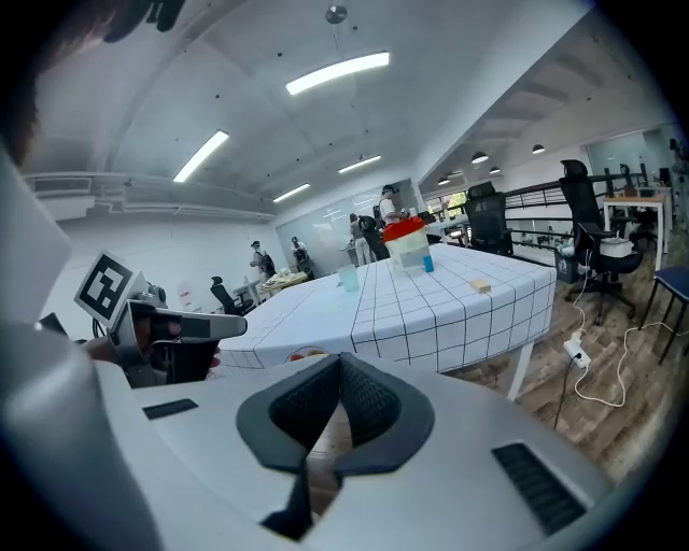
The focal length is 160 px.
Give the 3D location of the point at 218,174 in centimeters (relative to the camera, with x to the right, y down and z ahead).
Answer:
(-321.6, -255.5, 321.8)

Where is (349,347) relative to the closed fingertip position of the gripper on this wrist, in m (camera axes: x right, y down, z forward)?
(0.023, 0.118, 0.252)

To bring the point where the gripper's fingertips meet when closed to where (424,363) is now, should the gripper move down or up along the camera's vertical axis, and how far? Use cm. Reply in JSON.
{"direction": "down", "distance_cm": 16.0}

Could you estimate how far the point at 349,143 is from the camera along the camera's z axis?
3.978 m

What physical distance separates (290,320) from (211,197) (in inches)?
176.51

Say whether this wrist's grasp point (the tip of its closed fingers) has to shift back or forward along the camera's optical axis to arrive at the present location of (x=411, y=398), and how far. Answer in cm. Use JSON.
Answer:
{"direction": "back", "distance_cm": 5.2}

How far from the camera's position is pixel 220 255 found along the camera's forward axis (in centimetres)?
349.0

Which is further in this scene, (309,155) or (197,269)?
(309,155)

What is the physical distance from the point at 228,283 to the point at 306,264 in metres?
2.046

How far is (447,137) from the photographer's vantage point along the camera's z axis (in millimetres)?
2306

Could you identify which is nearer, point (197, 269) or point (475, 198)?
point (475, 198)

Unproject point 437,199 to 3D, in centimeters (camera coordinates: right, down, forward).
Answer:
(322.2, -250.8, 478.6)

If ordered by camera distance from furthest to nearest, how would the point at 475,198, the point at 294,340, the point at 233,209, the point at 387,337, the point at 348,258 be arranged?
the point at 348,258
the point at 233,209
the point at 475,198
the point at 294,340
the point at 387,337

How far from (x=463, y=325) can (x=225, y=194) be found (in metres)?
5.222

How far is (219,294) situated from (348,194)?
4628 millimetres

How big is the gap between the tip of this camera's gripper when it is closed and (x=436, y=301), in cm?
34.4

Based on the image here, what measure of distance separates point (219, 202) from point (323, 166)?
336.6 centimetres

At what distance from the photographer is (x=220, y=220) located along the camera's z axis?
3719 millimetres

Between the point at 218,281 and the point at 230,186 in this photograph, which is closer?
the point at 218,281

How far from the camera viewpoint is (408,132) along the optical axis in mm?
3629

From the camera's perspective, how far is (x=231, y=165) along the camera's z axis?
3154mm

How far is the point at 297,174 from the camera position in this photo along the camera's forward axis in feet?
15.746

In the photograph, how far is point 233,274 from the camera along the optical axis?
370.4 cm

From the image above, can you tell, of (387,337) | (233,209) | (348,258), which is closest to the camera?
(387,337)

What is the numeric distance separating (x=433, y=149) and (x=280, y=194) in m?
4.839

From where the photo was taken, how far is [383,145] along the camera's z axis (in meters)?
4.372

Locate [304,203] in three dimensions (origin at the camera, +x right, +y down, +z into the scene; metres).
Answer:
(-1.343, -2.444, 5.377)
